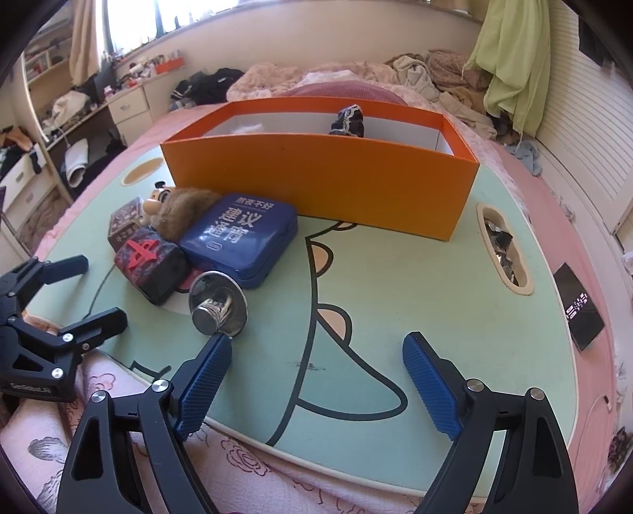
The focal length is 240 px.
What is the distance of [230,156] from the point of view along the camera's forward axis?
0.136 meters

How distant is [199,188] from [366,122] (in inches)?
6.16

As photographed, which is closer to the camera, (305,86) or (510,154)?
(305,86)

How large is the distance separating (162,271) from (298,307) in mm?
79

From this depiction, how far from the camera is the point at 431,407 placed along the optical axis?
73mm

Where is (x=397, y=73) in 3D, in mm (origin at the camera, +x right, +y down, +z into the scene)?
(335, -805, 721)

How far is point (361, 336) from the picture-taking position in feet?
0.366

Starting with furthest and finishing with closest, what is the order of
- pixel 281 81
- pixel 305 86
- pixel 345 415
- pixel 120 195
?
pixel 281 81
pixel 305 86
pixel 120 195
pixel 345 415

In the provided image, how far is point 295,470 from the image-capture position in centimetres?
7.4

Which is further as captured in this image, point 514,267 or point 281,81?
point 281,81

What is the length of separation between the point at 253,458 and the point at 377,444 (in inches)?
2.01

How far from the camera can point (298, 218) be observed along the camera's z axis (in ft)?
0.537

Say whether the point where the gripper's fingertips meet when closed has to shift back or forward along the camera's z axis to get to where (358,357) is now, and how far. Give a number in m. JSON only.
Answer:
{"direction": "back", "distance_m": 0.024}

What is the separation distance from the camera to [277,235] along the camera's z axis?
0.438ft

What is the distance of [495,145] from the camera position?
1.924 ft

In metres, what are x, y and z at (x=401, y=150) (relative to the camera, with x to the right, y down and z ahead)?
(0.043, -0.061, 0.108)

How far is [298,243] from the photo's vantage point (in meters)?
0.149

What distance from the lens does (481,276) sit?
0.429ft

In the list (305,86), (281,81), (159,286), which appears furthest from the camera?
(281,81)

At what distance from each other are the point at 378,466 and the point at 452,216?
138 mm

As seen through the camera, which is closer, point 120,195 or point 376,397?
point 376,397

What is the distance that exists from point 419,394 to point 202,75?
140.4cm

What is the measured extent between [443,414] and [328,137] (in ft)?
0.435

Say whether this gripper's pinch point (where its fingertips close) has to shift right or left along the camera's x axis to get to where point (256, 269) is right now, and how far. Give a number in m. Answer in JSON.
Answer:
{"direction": "left", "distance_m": 0.032}

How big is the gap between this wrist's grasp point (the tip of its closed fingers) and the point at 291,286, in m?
0.031

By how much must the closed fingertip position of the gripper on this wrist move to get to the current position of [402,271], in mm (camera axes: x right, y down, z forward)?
(49, -36, 6)

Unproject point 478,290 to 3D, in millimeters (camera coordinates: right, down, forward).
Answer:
(98, 13, 124)
